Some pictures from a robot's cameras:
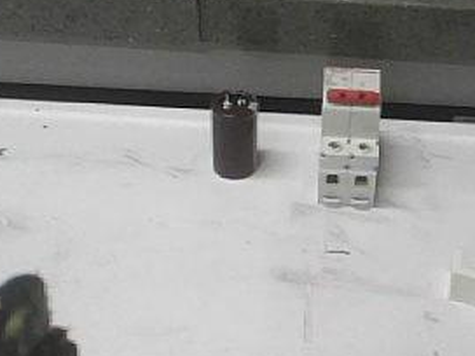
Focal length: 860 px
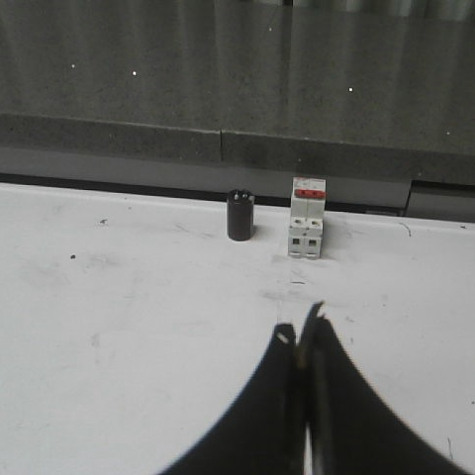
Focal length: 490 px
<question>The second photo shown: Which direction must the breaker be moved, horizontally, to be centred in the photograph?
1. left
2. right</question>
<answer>1.</answer>
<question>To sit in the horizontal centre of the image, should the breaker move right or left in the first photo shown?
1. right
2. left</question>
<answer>2.</answer>
